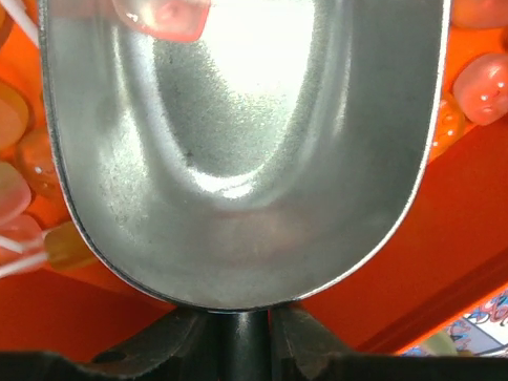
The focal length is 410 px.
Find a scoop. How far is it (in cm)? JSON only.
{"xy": [239, 165], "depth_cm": 12.6}
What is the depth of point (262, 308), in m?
0.107
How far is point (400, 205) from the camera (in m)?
0.104
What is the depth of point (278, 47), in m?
0.115
